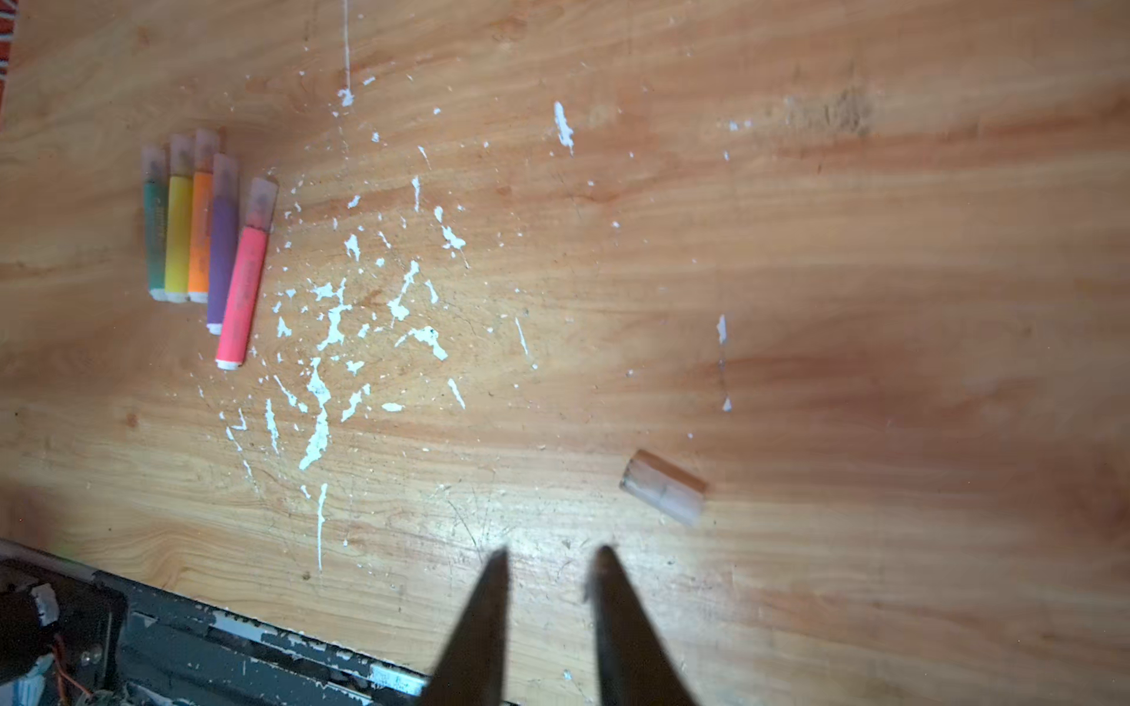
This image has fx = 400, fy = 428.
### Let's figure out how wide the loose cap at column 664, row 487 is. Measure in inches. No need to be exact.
1 in

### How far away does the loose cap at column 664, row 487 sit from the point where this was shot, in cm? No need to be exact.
18 cm

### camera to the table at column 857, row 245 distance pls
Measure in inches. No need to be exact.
7 in

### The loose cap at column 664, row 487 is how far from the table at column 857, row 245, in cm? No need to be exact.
13 cm

